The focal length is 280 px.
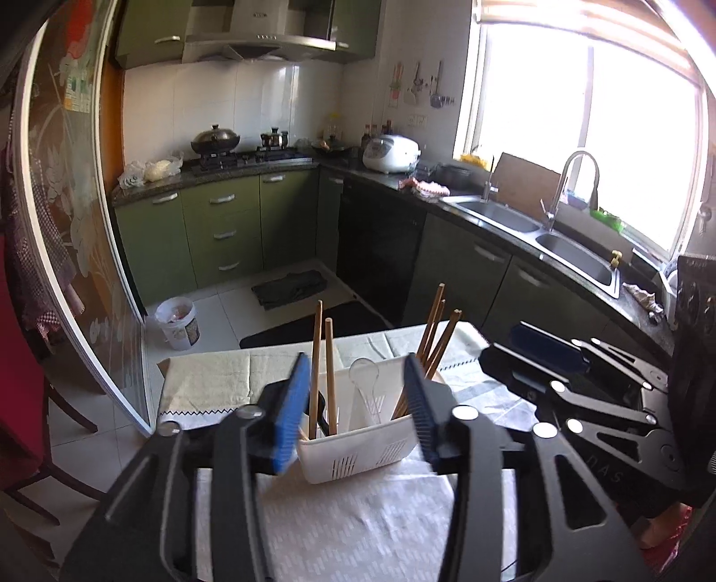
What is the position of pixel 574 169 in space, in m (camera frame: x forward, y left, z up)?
(0.938, -1.086, 0.615)

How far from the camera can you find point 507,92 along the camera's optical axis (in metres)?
1.071

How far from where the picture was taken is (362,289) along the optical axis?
5.327 feet

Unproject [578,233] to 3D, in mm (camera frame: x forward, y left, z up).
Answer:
(962, -1055, 285)

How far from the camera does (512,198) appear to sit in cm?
115.0

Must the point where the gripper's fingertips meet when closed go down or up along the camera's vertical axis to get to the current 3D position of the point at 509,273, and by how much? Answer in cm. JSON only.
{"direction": "up", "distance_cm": 10.1}

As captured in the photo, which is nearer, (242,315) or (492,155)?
(492,155)

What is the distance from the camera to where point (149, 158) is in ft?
4.246

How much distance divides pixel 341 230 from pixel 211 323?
952 mm

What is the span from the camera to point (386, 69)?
4.878 feet

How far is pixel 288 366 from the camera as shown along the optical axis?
42.2 cm

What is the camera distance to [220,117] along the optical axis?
145.9cm

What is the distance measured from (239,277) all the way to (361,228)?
87.0 cm

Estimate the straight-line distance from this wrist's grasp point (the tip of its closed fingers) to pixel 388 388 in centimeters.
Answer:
14.8

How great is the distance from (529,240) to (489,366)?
2.979ft

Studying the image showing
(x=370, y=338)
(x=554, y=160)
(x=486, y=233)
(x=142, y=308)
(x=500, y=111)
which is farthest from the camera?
(x=142, y=308)

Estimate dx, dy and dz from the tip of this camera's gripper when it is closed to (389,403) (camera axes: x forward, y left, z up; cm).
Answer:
(13.9, -3.5, -7.9)

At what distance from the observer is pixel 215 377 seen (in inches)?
14.98

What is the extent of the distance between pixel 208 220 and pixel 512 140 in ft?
5.824

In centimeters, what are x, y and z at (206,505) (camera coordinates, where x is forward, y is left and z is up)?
(21.8, 17.7, -25.3)

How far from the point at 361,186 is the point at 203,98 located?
1.318 metres

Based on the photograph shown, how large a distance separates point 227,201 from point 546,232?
161.9cm

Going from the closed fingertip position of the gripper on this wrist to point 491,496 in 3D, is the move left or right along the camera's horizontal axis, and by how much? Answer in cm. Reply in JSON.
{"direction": "right", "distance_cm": 3.1}

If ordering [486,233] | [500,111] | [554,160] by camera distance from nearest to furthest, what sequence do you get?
[486,233] < [554,160] < [500,111]

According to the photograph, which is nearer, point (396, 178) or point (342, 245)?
point (396, 178)

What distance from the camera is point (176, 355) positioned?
3.988 ft
